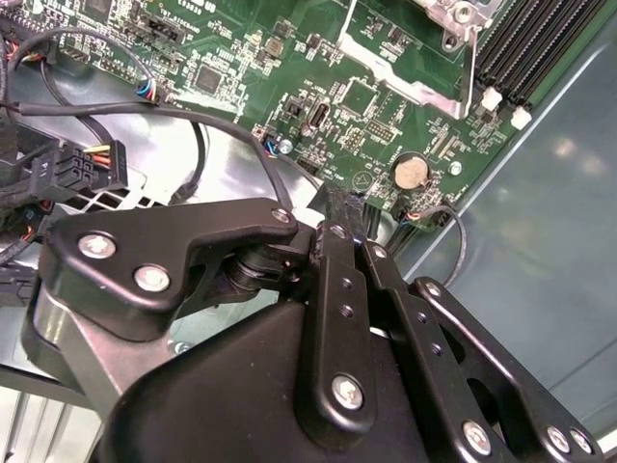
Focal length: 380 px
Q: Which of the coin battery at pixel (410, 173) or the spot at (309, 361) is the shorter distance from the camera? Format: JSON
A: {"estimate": "spot at (309, 361)"}
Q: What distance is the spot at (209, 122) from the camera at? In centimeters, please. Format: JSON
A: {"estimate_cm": 20.1}
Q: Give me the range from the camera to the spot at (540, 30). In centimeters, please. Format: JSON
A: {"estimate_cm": 18.7}
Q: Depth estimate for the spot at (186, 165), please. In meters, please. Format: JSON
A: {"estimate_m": 0.235}
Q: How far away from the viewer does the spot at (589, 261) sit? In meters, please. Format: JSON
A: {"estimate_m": 0.250}
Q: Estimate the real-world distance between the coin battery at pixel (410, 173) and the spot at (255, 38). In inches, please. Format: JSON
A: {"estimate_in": 4.3}
